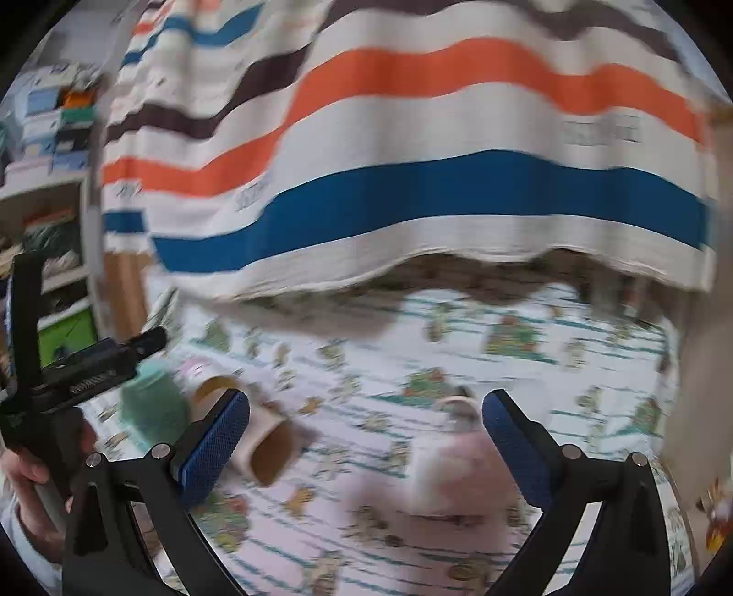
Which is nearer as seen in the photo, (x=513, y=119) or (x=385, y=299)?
(x=513, y=119)

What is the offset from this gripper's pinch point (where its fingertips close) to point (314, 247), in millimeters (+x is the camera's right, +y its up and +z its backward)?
(-53, 98, -143)

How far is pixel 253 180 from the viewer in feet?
1.183

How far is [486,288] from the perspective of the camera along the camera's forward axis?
14.82 inches

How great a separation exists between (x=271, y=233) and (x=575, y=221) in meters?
0.372

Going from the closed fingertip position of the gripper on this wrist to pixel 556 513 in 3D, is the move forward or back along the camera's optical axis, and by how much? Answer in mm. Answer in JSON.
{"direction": "back", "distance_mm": 88}

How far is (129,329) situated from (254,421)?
55.73 inches

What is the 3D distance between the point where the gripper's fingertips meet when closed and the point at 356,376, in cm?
28.8

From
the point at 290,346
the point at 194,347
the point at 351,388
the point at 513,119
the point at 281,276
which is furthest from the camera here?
the point at 194,347

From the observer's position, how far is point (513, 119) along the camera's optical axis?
7.85 inches

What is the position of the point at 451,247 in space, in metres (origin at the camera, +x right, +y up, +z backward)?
(0.093, 0.067, -0.291)

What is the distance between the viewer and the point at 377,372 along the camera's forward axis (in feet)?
1.314

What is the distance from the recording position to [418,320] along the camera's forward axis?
14.24 inches

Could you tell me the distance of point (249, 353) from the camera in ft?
1.522

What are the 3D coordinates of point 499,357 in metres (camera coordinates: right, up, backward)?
(0.173, -0.063, -0.335)

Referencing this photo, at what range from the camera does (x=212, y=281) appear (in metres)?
0.380

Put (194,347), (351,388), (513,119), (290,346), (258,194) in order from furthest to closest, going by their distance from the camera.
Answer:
1. (194,347)
2. (290,346)
3. (351,388)
4. (258,194)
5. (513,119)

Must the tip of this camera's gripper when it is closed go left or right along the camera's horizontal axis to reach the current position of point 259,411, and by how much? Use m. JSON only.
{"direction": "left", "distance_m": 0.106}

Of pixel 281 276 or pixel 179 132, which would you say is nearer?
pixel 281 276

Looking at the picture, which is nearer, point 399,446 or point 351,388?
point 399,446

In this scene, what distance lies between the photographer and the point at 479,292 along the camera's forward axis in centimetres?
36.6

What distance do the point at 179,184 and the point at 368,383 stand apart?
469 millimetres

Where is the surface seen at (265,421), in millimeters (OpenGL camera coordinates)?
(-95, -105, -238)

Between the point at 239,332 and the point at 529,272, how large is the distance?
0.512 m

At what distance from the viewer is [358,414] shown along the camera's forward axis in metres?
0.357

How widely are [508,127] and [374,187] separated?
0.150 metres

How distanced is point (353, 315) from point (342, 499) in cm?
24.0
